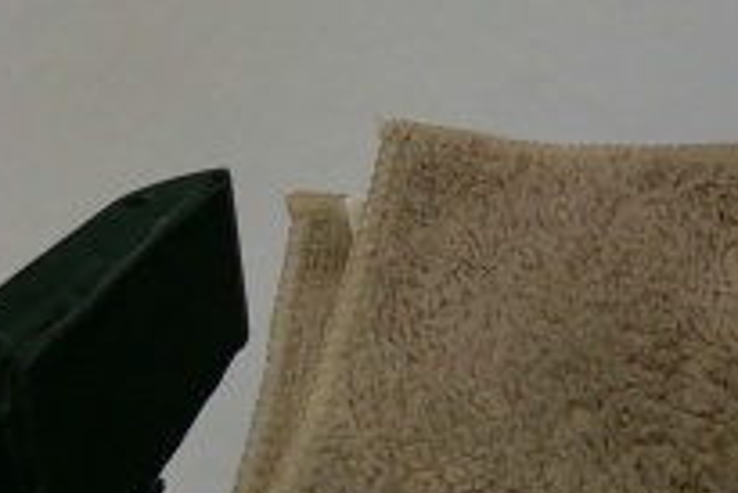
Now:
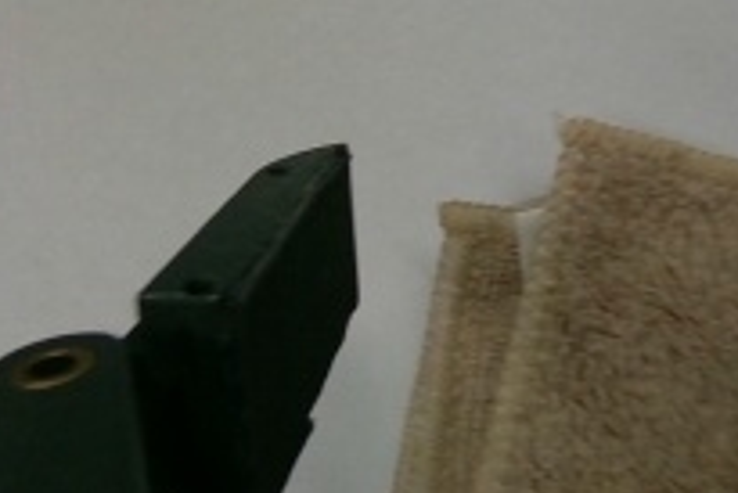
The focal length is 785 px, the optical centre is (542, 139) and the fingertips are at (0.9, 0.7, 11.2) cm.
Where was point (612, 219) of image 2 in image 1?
[422, 195]
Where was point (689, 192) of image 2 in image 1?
[487, 170]
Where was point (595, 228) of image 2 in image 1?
[407, 203]
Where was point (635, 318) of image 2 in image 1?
[438, 270]
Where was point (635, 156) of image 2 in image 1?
[441, 145]
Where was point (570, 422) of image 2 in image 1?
[381, 354]
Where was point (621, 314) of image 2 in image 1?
[426, 268]
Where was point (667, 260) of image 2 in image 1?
[467, 224]
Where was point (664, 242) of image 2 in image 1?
[465, 210]
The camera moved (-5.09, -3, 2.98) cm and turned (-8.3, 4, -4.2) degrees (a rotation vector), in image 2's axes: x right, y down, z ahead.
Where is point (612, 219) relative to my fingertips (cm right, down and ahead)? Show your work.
Match in image 1: (422, 195)
Lens distortion: small
Corrected for the turn = (422, 195) rotated by (8.3, -4, 4.2) degrees = (365, 70)
Parallax in x = 365 - 612 = -247 px
Pixels from centre = 365 - 542 = -177 px
Depth = (focal length * move right - pixels from centre * move ahead) / parallax = (785 * (-5.09) - (-177) * 2.98) / (-247) = (-3995.65 - (-527.46)) / (-247) = -3468.19 / (-247) = 14.0 cm
Right of the camera = (x - centre x) * depth / focal length = (612 - 542) * 14.0 / 785 = 1.2 cm
Down from the camera = (y - centre y) * depth / focal length = (219 - 139) * 14.0 / 785 = 1.4 cm
Offset = (right, down, depth) - fingertips = (1.2, 1.4, 14.0) - (0.9, 0.7, 11.2) = (0.3, 0.7, 2.8) cm
Between the fingers? no
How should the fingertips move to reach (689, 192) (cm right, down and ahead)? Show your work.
Match in image 1: (487, 170)
Lens distortion: small
Corrected for the turn = (487, 170) rotated by (8.3, -4, 4.2) degrees = (433, 50)
Parallax in x = 433 - 689 = -256 px
Pixels from centre = 433 - 542 = -109 px
Depth = (focal length * move right - pixels from centre * move ahead) / parallax = (785 * (-5.09) - (-109) * 2.98) / (-256) = (-3995.65 - (-324.82)) / (-256) = -3670.83 / (-256) = 14.3 cm
Right of the camera = (x - centre x) * depth / focal length = (689 - 542) * 14.3 / 785 = 2.7 cm
Down from the camera = (y - centre y) * depth / focal length = (192 - 139) * 14.3 / 785 = 1.0 cm
Offset = (right, down, depth) - fingertips = (2.7, 1.0, 14.3) - (0.9, 0.7, 11.2) = (1.8, 0.3, 3.1) cm
Between the fingers? no
